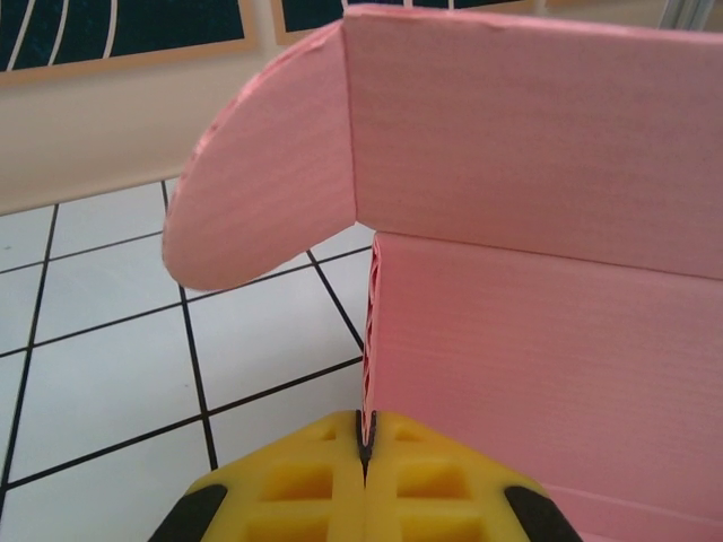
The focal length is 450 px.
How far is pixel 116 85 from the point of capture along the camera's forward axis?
1.409 feet

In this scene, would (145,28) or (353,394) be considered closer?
(353,394)

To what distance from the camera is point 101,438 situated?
9.44 inches

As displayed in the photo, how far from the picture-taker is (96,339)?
296 millimetres

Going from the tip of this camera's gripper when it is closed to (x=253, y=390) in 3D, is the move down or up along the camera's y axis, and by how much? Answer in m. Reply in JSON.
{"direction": "down", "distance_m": 0.034}

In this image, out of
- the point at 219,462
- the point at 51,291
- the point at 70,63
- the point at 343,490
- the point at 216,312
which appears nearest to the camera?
the point at 343,490

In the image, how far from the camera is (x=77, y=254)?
36.8cm

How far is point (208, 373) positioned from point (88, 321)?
108mm

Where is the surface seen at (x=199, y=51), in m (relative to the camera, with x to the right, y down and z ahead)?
(-0.159, -0.221, 0.440)

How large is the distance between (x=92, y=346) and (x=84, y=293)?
6.1 cm

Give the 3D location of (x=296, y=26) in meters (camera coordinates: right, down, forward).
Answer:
(-0.066, -0.258, 0.462)

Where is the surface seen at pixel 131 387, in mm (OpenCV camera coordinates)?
(-136, 68, 265)

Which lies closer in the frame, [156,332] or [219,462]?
[219,462]

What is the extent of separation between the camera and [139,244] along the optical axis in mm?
376

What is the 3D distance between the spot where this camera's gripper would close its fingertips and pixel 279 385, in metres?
0.178

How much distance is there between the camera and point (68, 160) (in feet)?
1.471

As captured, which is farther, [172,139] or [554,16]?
[554,16]

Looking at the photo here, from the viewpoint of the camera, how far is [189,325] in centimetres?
30.2

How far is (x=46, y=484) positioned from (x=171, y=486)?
6.3 centimetres

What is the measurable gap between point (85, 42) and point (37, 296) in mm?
238

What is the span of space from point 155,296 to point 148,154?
22.0 cm

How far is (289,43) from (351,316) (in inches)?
12.82

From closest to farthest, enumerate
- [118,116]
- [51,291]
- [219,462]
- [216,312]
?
[219,462]
[216,312]
[51,291]
[118,116]

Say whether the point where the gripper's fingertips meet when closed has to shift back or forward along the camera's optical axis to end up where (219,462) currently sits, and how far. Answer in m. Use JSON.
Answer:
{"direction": "forward", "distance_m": 0.134}

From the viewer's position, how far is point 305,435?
81 mm

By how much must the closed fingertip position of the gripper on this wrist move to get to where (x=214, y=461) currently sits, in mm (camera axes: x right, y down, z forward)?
(-76, 62, 134)

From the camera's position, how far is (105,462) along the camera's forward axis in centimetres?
23.0
